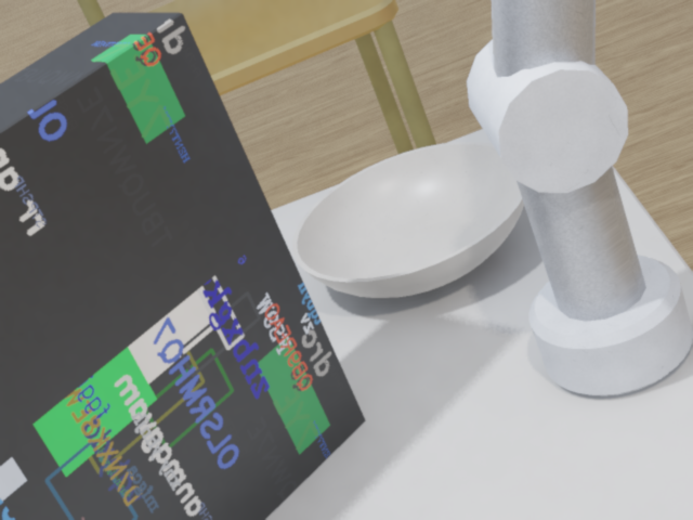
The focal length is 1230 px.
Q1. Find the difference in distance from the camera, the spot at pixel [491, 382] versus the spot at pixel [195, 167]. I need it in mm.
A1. 83 mm.

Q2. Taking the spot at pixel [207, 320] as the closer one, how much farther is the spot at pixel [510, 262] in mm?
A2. 150 mm.

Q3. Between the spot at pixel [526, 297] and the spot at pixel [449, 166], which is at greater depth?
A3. The spot at pixel [449, 166].

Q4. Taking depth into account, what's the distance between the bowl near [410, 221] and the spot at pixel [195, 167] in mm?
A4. 257 mm.

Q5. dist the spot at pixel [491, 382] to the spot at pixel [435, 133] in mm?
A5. 1727 mm.

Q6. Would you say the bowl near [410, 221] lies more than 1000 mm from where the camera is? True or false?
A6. False.

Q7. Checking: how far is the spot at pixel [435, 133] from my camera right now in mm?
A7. 2300 mm.

